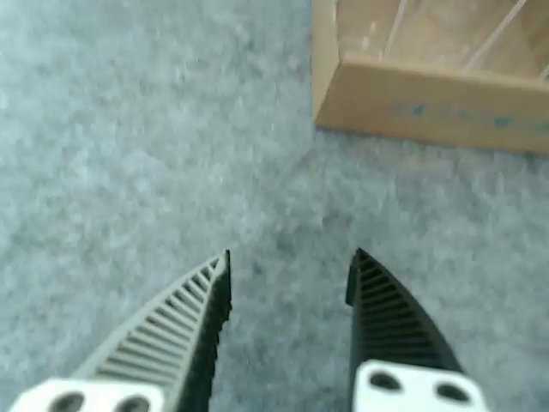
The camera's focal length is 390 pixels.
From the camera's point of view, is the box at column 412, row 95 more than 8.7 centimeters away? yes
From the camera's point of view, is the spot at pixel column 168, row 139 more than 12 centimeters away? yes
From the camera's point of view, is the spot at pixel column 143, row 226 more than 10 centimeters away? yes
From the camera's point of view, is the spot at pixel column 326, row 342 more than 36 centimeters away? no
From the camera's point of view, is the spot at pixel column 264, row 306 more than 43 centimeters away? no
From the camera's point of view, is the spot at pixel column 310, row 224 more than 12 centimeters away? yes
